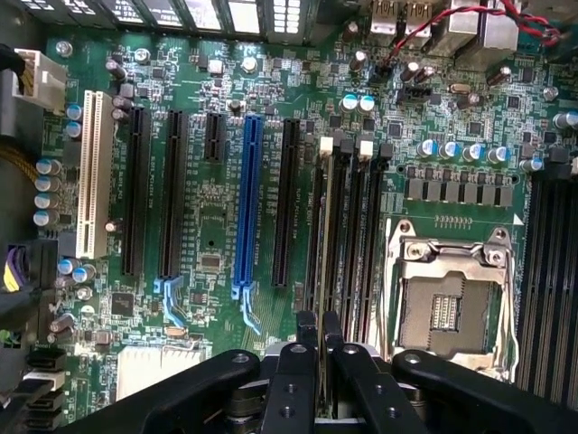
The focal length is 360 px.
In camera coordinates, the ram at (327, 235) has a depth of 7.5 in.
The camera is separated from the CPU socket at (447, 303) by 7.9 in.
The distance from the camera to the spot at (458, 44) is 7.1 in.
